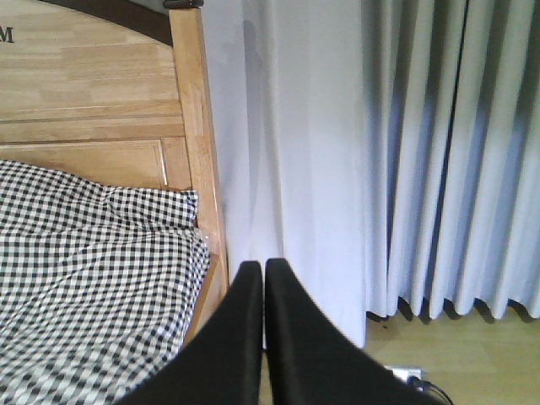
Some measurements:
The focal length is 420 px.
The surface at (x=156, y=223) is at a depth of 97.5 cm.
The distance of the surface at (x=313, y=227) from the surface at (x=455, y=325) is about 67.9 cm.
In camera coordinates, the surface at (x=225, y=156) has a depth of 116.3 cm.
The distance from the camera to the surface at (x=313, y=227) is 116.2 cm.
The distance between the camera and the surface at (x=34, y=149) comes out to 107.2 cm.
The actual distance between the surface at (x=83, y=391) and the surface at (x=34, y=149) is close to 68.1 cm.
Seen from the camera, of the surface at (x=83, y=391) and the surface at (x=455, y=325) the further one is the surface at (x=455, y=325).
